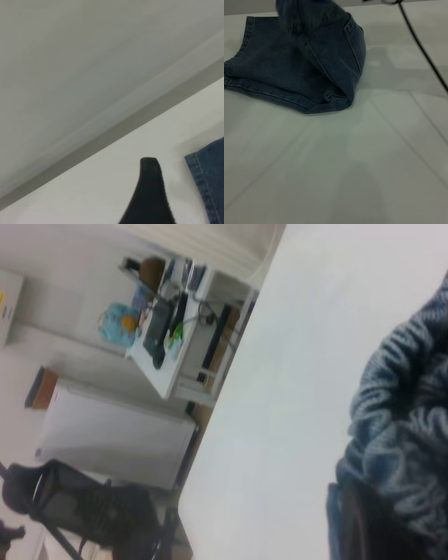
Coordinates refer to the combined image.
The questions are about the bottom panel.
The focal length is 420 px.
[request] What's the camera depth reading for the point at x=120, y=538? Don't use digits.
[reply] Two hundred sixty-three centimetres.
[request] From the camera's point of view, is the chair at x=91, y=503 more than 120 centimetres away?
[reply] Yes.
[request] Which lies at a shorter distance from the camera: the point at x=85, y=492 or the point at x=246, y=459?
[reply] The point at x=246, y=459.
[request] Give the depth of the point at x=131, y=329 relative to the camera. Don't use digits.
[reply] Two hundred sixty-four centimetres.
